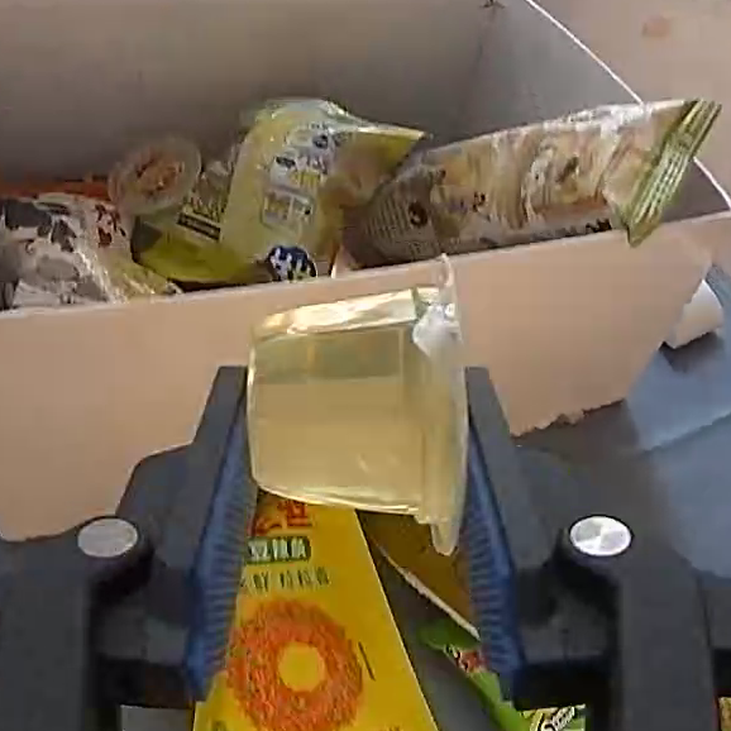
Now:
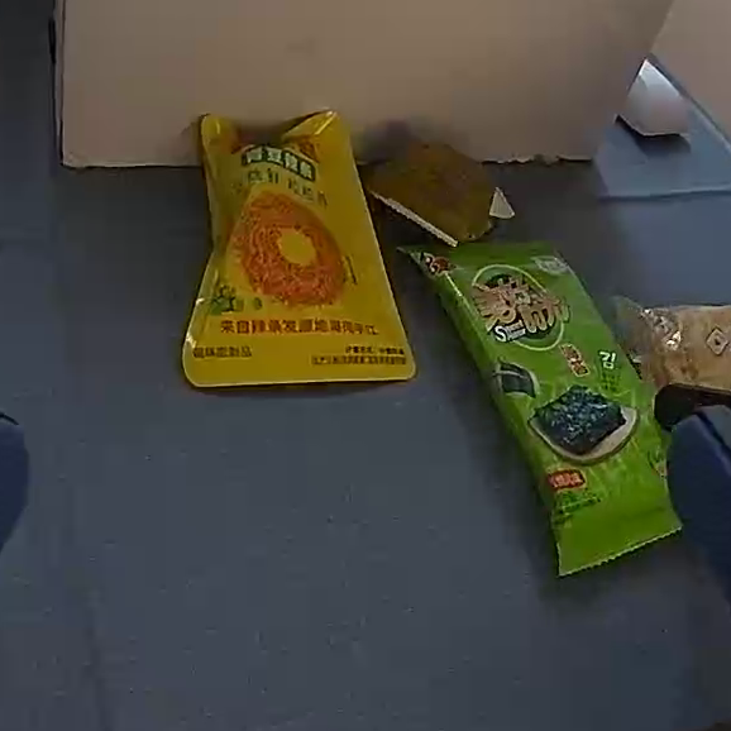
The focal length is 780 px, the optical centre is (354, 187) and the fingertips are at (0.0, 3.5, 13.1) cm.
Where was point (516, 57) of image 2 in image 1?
[546, 349]
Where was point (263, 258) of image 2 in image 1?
[265, 693]
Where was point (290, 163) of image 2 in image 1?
[279, 551]
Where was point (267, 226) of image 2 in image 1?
[264, 651]
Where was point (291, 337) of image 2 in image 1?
out of view
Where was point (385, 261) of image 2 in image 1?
[404, 641]
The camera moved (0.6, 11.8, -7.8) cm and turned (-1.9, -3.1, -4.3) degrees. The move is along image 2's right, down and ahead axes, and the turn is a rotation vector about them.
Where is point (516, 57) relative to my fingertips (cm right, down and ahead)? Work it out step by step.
In image 1: (546, 349)
Lens distortion: small
With the camera's turn undone = (546, 349) rotated by (1.9, 3.1, 4.3) degrees = (578, 340)
Parallax in y = 340 - 57 = 283 px
Pixels from centre = 340 - 187 = 153 px
Depth = (focal length * move down - pixels from centre * move ahead) / parallax = (780 * 11.8 - 153 * (-7.8)) / 283 = (9204 - (-1193.4)) / 283 = 10397.4 / 283 = 36.7 cm
Right of the camera: about 7.8 cm
Down from the camera: about -6.3 cm
Offset = (right, down, depth) - fingertips = (7.8, -6.3, 36.7) - (0.0, 3.5, 13.1) = (7.8, -9.8, 23.6) cm
If I closed now, would that point be between the fingertips? no
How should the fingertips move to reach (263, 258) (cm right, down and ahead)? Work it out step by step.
In image 1: (265, 693)
Lens distortion: too large to triangulate
Depth: about 28.2 cm
Right of the camera = (x - centre x) * depth / focal length = (263 - 354) * 28.2 / 780 = -3.3 cm
Down from the camera = (y - centre y) * depth / focal length = (258 - 187) * 28.2 / 780 = 2.6 cm
Offset = (right, down, depth) - fingertips = (-3.3, 2.6, 28.2) - (0.0, 3.5, 13.1) = (-3.3, -0.9, 15.1) cm
If I closed now, would that point be between the fingertips? no
